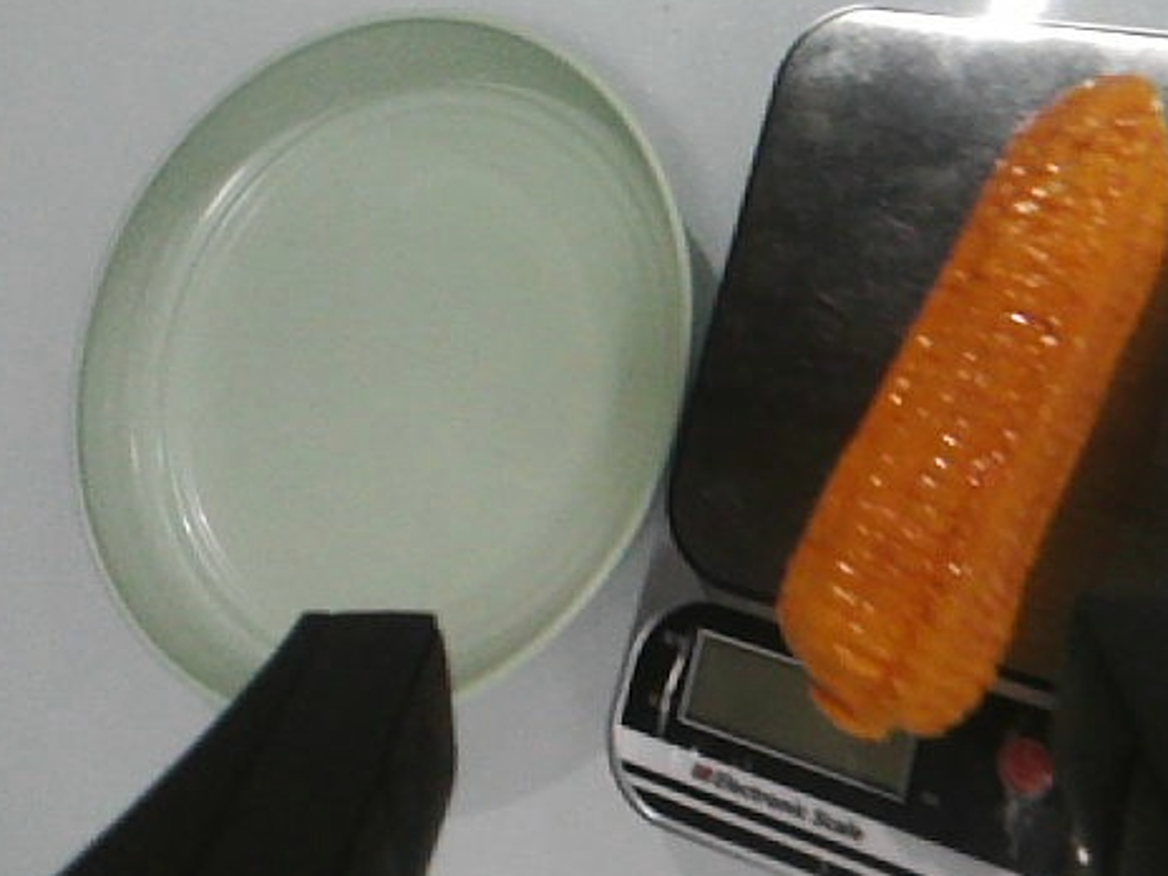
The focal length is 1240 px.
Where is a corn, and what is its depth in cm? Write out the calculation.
Pixel: (915, 557)
Opposite edges: (848, 728), (1114, 75)
Size in pixels = √((1114 − 848)² + (728 − 75)²) = 705 px
Physical size ≈ 13.5 cm
Depth = focal length × physical size / size in pixels = 1240 × 13.5 / 705 = 23.7 cm
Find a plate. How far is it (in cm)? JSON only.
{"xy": [383, 373], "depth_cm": 35.8}
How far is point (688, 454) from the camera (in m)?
0.288
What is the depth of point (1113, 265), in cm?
23.1
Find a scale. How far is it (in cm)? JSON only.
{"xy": [947, 834], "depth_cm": 26.4}
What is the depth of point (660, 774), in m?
0.288
